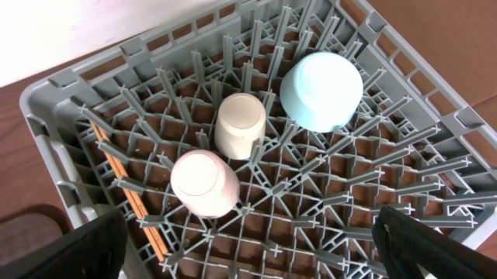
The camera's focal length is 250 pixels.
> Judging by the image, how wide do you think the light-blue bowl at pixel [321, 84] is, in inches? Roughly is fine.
Around 4 in across.
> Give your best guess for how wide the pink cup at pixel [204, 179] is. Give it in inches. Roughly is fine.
I'd estimate 2 in.
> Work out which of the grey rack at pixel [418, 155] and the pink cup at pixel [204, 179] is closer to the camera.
The pink cup is closest.
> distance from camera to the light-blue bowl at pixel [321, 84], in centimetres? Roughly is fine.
Roughly 34 cm from the viewpoint.
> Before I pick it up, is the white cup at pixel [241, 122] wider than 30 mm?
Yep
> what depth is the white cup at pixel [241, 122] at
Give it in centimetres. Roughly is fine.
Approximately 30 cm.
